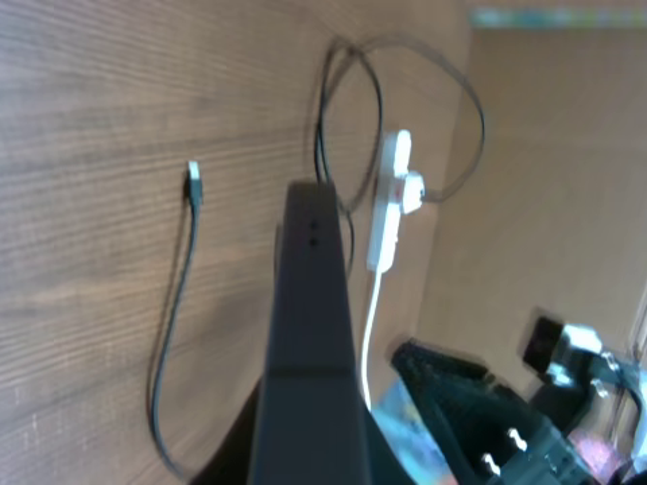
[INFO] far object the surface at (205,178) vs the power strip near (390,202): the power strip near (390,202)
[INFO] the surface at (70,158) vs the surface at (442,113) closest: the surface at (70,158)
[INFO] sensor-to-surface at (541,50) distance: 89.3 cm
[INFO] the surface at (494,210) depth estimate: 97.8 cm
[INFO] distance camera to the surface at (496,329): 101.2 cm
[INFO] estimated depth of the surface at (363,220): 64.0 cm
